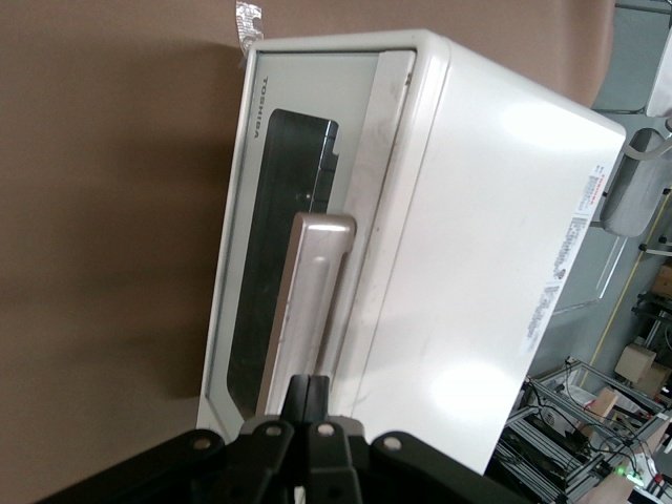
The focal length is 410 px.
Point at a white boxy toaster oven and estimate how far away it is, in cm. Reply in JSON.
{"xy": [473, 242], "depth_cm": 21.4}
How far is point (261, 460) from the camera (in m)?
0.094
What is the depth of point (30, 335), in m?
0.295
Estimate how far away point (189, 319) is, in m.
0.365
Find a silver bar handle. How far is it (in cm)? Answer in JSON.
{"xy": [311, 305], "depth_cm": 18.8}
